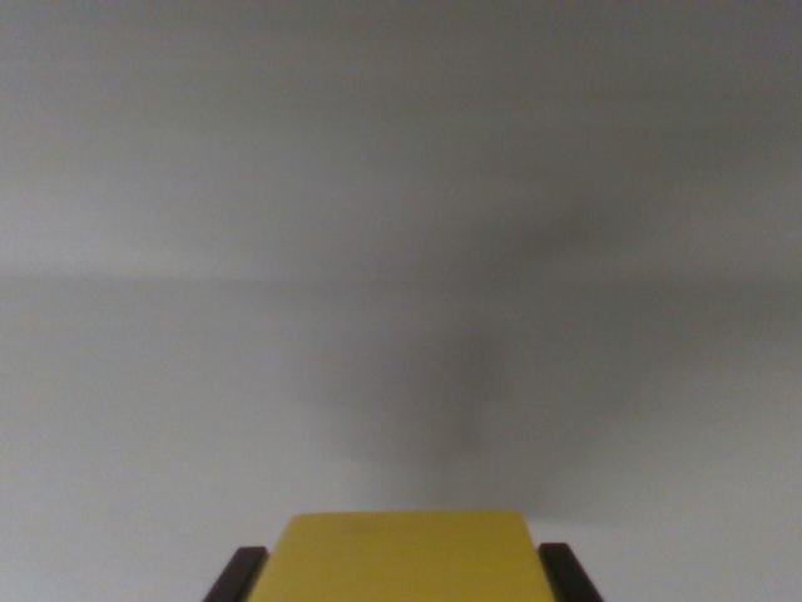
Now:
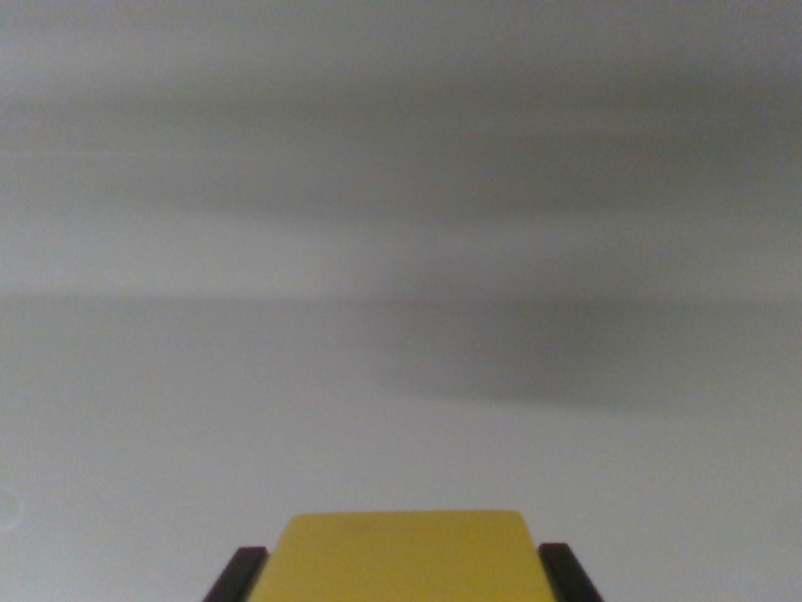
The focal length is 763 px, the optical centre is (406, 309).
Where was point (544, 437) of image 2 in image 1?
[567, 447]
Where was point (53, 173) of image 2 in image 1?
out of view
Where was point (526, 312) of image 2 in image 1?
[546, 297]
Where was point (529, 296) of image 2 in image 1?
[549, 277]
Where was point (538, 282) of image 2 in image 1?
[560, 260]
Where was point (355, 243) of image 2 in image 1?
[338, 213]
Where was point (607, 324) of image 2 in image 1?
[643, 311]
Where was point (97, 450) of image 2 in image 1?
[28, 463]
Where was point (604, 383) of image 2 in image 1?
[640, 382]
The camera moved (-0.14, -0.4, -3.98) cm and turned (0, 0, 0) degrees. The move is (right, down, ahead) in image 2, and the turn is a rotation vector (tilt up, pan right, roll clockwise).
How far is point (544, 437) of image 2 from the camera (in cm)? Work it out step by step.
Same point in image 1: (567, 447)
Lens distortion: small
With the camera's turn undone = (567, 447) rotated by (0, 0, 0) degrees = (567, 447)
Parallax in x = 567 - 544 = 23 px
Pixels from centre = 567 - 406 = 161 px
Depth = (focal length × move right - pixels from centre × move ahead) / parallax = (763 × (-0.14) - 161 × (-3.98)) / 23 = (-106.82 - (-640.78)) / 23 = 533.96 / 23 = 23.2 cm
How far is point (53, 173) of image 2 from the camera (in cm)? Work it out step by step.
Same point in image 1: out of view, so can't triangulate
Depth ≈ 23.1 cm
